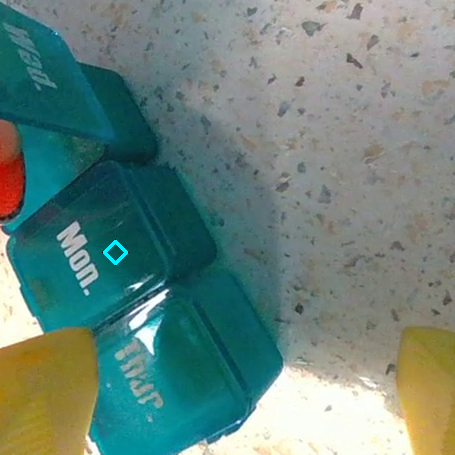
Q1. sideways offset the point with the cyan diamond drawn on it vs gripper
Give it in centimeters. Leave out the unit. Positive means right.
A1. -2.7

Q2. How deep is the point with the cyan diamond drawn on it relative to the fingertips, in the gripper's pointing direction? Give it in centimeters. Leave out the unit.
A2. 2.0

